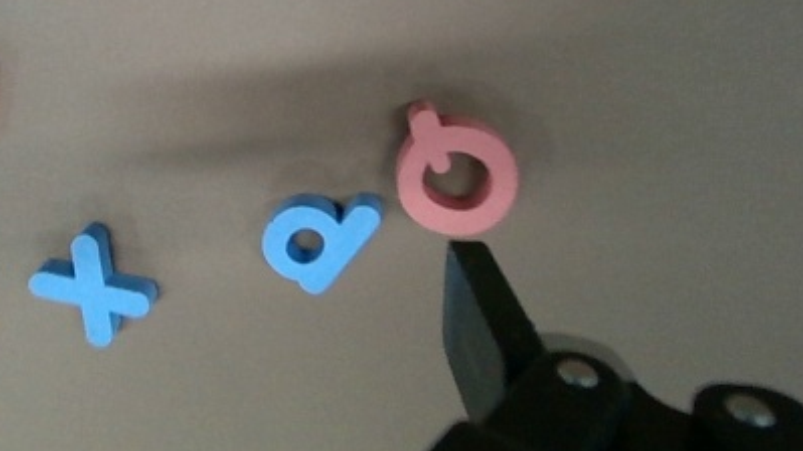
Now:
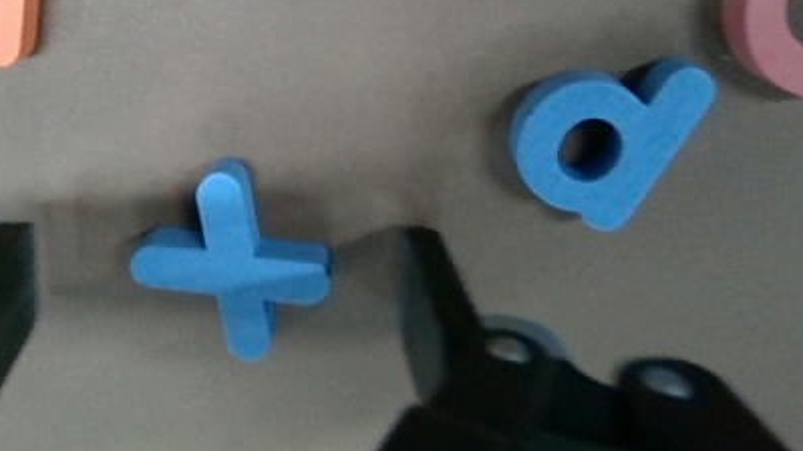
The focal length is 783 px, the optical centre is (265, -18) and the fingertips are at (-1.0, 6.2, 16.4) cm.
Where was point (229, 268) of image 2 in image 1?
[89, 290]
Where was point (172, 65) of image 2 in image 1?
[64, 163]
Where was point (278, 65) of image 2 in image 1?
[128, 172]
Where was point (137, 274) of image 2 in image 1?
[33, 288]
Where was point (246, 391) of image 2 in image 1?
[95, 364]
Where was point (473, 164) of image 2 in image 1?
[240, 243]
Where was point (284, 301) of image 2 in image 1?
[121, 313]
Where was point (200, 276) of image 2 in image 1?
[71, 294]
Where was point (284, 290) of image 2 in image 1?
[122, 307]
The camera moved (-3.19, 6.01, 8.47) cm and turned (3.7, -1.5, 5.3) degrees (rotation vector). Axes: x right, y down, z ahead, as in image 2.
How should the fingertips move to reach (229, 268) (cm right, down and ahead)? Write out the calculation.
In image 1: (89, 290)
Lens distortion: small
Corrected for the turn = (89, 290) rotated by (-3.7, 1.5, -5.3) degrees = (138, 363)
Disparity in y = 363 - 268 = 95 px
Pixels from centre = 363 - (-18) = 381 px
Depth = (focal length * move down - pixels from centre * move ahead) / disparity = (783 * 6.01 - 381 * 8.47) / 95 = (4705.83 - 3227.07) / 95 = 1478.76 / 95 = 15.6 cm
Right of the camera = (x - centre x) * depth / focal length = (229 - 265) * 15.6 / 783 = -0.7 cm
Down from the camera = (y - centre y) * depth / focal length = (268 - (-18)) * 15.6 / 783 = 5.7 cm
From the fingertips = (right, down, depth) - fingertips = (-0.7, 5.7, 15.6) - (-1.0, 6.2, 16.4) = (0.3, -0.5, -0.8) cm
Between the fingers? yes
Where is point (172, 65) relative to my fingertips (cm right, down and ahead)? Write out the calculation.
In image 1: (64, 163)
Lens distortion: small
Corrected for the turn = (64, 163) rotated by (-3.7, 1.5, -5.3) degrees = (102, 233)
Disparity in y = 233 - 65 = 168 px
Pixels from centre = 233 - (-18) = 251 px
Depth = (focal length * move down - pixels from centre * move ahead) / disparity = (783 * 6.01 - 251 * 8.47) / 168 = (4705.83 - 2125.97) / 168 = 2579.86 / 168 = 15.4 cm
Right of the camera = (x - centre x) * depth / focal length = (172 - 265) * 15.4 / 783 = -1.8 cm
Down from the camera = (y - centre y) * depth / focal length = (65 - (-18)) * 15.4 / 783 = 1.6 cm
From the fingertips = (right, down, depth) - fingertips = (-1.8, 1.6, 15.4) - (-1.0, 6.2, 16.4) = (-0.8, -4.6, -1.0) cm
Between the fingers? no
